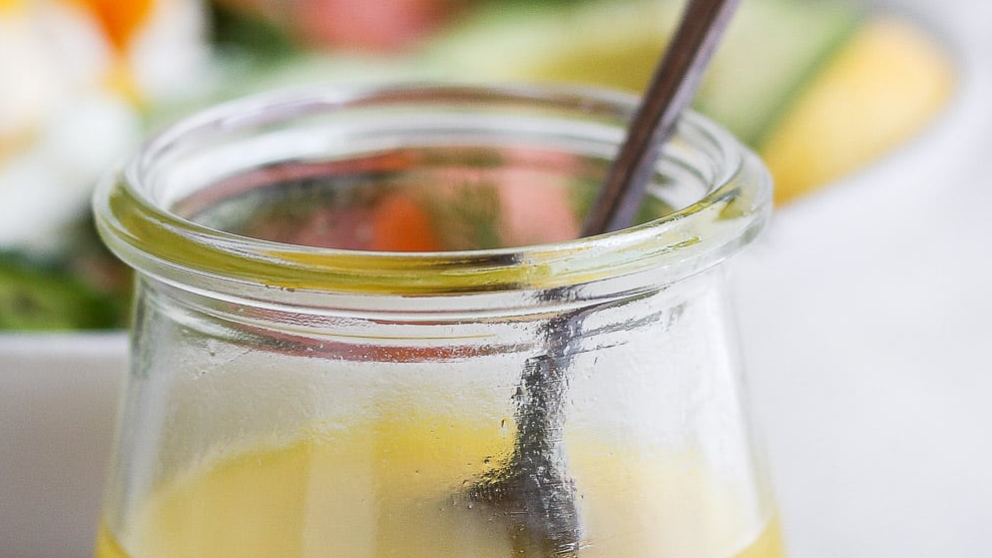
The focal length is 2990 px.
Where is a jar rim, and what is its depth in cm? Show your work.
Pixel: (425, 272)
Opposite edges: (94, 202), (766, 197)
Size in pixels = √((766 − 94)² + (202 − 197)²) = 672 px
True size ≈ 6.8 cm
Depth = focal length × true size / size in pixels = 2990 × 6.8 / 672 = 30.3 cm
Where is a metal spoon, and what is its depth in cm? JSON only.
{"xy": [696, 40], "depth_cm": 31.5}
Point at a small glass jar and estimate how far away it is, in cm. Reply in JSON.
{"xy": [378, 556], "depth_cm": 29.2}
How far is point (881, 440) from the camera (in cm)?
46.4
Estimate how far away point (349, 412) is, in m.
0.296
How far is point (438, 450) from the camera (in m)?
0.294
